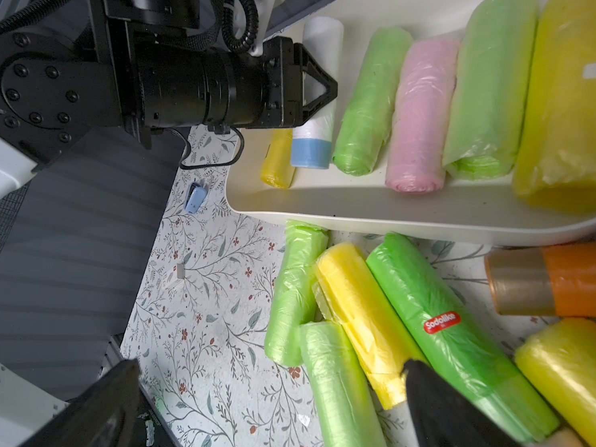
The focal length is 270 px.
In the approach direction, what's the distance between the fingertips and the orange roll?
Around 2.6 inches.
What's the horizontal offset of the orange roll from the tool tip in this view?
Right by 7.1 inches.
